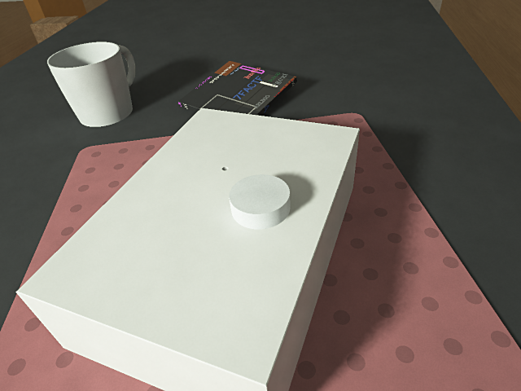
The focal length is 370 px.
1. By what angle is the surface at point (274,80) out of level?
9°
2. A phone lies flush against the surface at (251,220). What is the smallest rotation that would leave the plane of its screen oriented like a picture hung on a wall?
0°
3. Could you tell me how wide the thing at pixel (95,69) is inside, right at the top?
8cm
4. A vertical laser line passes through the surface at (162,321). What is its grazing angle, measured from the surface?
90°
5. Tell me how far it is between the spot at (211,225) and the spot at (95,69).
30cm
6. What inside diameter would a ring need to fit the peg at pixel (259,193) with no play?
4cm
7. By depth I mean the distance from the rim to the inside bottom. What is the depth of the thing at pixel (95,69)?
7cm
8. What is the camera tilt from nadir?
49°
